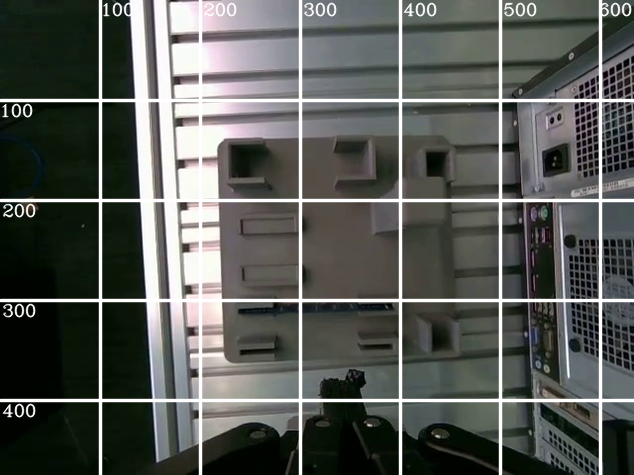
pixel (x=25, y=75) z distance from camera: 120.5 centimetres
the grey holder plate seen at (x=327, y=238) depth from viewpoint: 36.7 centimetres
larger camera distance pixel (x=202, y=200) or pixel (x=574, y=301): pixel (x=202, y=200)
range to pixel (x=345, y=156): 36.6 centimetres
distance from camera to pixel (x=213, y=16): 37.2 centimetres
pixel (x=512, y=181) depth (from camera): 37.8 centimetres
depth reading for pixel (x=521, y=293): 37.8 centimetres
